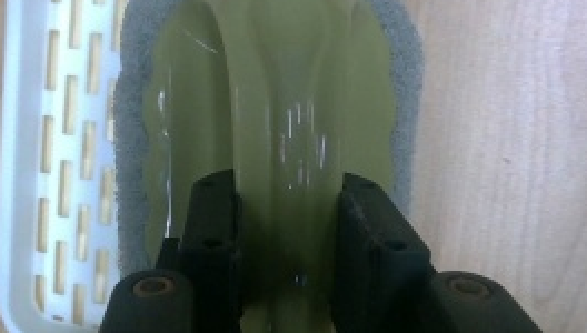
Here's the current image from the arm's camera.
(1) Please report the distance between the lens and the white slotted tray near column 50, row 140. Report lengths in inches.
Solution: 7 inches
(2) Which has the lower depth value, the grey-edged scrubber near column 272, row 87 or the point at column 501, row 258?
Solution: the grey-edged scrubber near column 272, row 87
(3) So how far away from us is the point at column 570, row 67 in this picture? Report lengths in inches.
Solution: 6 inches
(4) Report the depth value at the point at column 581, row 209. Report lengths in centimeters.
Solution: 16 centimeters
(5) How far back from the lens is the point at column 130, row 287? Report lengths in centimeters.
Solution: 7 centimeters
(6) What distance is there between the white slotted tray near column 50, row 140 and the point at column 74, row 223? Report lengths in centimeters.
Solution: 3 centimeters
